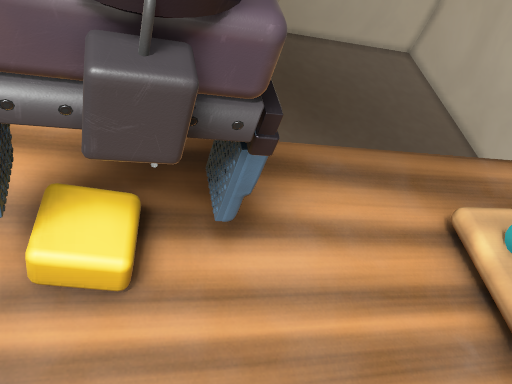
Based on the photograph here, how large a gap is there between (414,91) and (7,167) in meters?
2.121

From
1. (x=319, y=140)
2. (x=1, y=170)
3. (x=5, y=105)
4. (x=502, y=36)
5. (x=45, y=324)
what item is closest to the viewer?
(x=5, y=105)

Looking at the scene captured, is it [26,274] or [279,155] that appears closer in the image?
[26,274]

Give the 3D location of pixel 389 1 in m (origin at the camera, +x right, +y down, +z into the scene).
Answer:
(0.595, -0.849, 2.112)

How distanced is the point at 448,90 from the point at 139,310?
2.117m

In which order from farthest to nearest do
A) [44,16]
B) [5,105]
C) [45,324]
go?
[45,324]
[5,105]
[44,16]

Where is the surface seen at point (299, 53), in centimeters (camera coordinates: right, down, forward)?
(18.8, -59.8, 204.5)

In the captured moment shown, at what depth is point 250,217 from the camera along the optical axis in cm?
30.7

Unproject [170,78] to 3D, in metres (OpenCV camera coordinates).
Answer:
(-0.024, -0.032, 0.134)

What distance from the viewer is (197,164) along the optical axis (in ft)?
1.065

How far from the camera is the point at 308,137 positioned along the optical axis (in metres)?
1.680

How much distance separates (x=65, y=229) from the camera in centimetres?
23.1

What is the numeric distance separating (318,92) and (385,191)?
158.2 centimetres

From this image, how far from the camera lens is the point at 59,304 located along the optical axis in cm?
23.5

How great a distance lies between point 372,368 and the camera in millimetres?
261

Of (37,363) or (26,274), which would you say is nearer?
(37,363)

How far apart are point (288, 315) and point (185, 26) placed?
6.97 inches

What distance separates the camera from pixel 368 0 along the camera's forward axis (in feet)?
6.848

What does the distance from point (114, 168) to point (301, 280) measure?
137mm

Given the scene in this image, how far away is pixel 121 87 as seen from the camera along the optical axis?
0.431 feet

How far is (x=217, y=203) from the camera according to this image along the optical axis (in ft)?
0.773

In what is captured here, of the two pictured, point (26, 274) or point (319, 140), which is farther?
point (319, 140)

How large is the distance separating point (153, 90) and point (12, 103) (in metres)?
0.054
